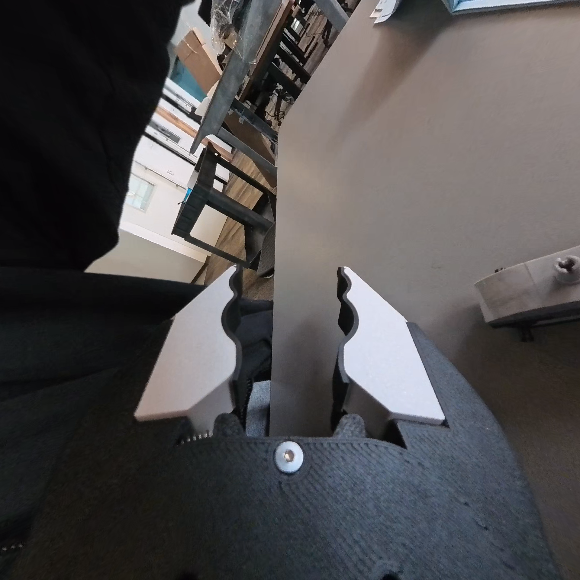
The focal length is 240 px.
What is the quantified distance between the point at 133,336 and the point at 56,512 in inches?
6.95

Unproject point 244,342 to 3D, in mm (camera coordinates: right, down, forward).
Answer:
(-45, 51, 239)

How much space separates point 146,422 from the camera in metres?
0.060

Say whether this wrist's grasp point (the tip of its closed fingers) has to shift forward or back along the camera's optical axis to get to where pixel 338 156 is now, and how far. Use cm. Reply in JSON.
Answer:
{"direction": "forward", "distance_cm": 8.9}

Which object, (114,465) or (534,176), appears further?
(534,176)

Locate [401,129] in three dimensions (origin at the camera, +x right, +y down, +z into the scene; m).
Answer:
(0.083, -0.120, 0.182)

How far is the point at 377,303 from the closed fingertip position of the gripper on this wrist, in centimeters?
6.6

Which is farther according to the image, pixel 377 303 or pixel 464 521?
pixel 377 303

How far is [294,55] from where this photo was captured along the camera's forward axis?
12.684ft

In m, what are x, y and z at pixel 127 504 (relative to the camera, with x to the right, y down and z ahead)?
(-0.029, 0.038, 0.044)

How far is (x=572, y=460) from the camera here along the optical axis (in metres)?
0.072

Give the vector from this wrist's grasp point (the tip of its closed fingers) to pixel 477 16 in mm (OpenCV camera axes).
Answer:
(123, -163, 5)

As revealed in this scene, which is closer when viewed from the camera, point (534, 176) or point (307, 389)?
point (534, 176)

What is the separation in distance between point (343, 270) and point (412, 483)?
3.65 inches

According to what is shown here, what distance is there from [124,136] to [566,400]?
0.276 m

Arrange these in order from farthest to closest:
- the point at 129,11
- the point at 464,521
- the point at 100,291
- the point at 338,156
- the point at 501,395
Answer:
the point at 338,156
the point at 100,291
the point at 129,11
the point at 501,395
the point at 464,521

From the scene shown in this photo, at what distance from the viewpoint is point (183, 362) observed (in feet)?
0.245

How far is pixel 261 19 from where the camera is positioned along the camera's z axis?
1186 millimetres

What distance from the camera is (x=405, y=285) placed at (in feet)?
0.444

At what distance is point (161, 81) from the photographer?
0.183 metres

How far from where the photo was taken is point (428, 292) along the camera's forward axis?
0.123 metres

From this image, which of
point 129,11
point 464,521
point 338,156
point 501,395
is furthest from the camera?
point 338,156

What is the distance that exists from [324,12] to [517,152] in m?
1.745

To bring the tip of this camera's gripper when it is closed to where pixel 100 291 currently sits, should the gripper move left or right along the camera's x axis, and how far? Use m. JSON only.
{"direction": "left", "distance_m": 0.146}

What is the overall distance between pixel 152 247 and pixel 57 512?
14.227 feet

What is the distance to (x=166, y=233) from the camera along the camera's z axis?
3898 mm

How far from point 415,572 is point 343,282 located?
0.096m
